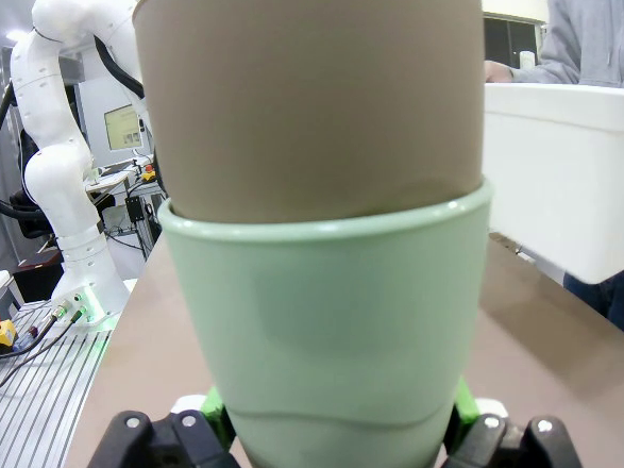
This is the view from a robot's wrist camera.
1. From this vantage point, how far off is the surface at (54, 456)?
~0.407 m
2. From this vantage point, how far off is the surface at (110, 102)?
~3.340 m
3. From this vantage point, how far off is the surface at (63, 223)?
~0.673 m
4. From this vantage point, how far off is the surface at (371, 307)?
~0.062 m
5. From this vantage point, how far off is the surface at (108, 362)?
~0.410 m
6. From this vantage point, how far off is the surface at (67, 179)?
~0.634 m
